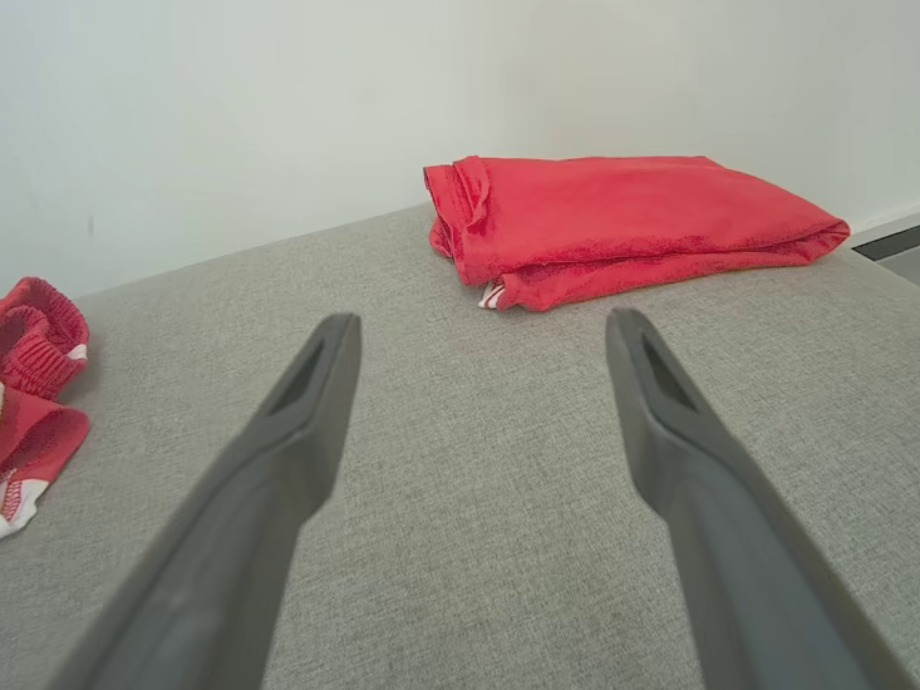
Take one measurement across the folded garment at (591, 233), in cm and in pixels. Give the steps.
Physical size ≈ 24.2 cm
Opposite edges: (429, 233), (850, 233)
Apparent size = 850 − 429 = 421 px
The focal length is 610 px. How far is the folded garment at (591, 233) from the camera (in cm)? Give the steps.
Distance from the camera = focal length × physical size / apparent size = 610 × 24.2 / 421 = 35.1 cm
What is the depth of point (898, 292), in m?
0.308
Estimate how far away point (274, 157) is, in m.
0.571
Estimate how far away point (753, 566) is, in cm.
6.7
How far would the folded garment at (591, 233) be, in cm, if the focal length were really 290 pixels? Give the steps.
Distance from the camera = focal length × physical size / apparent size = 290 × 24.2 / 421 = 16.7 cm
